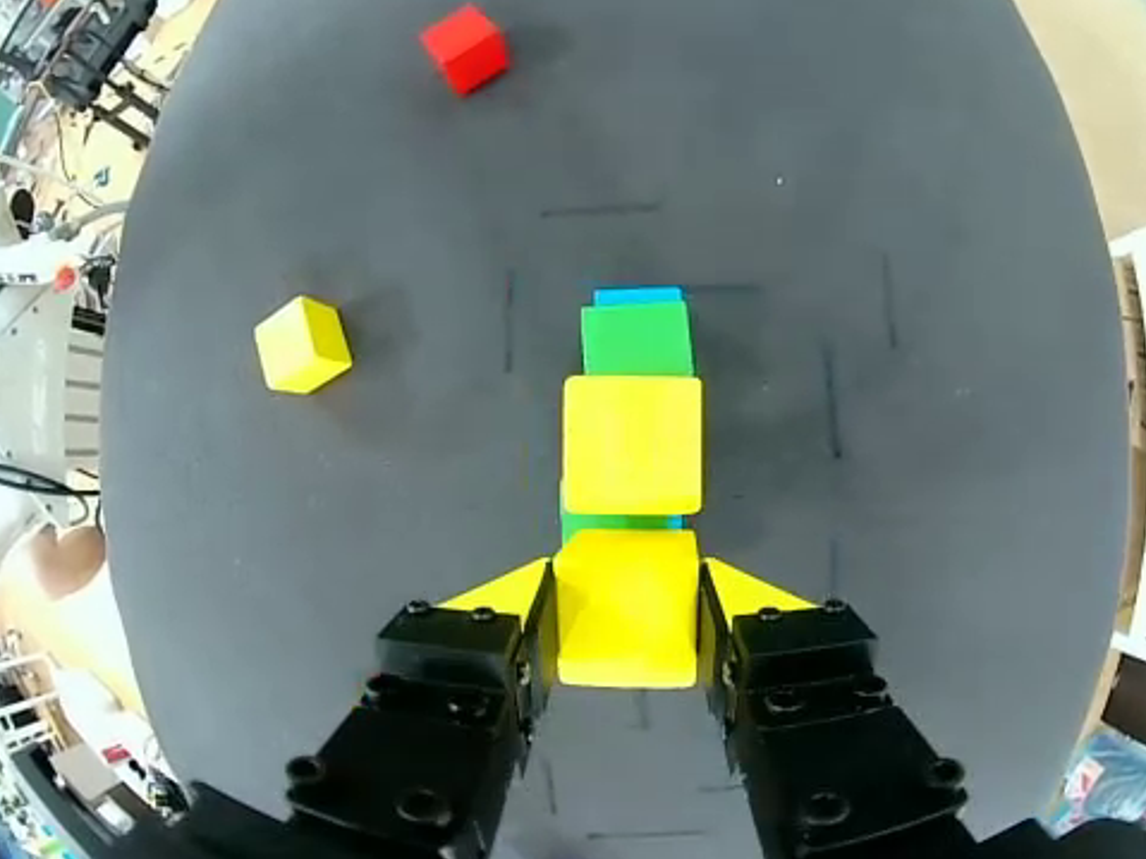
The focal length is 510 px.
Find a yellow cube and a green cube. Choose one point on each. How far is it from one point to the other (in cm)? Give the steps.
Yellow cube: pixel (632, 424), depth ≈ 10.7 cm
Green cube: pixel (625, 338), depth ≈ 14.1 cm
Gap in the image plane ≈ 2.2 cm
Depth gap = 14.1 - 10.7 = 3.4 cm
Total distance = √(gap in the image plane² + depth gap²) = √(2.2² + 3.4²) = 4.0 cm
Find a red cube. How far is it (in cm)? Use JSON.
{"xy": [467, 46], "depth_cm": 18.4}
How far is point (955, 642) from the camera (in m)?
0.185
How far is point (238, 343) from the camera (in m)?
0.200
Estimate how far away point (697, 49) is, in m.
0.213
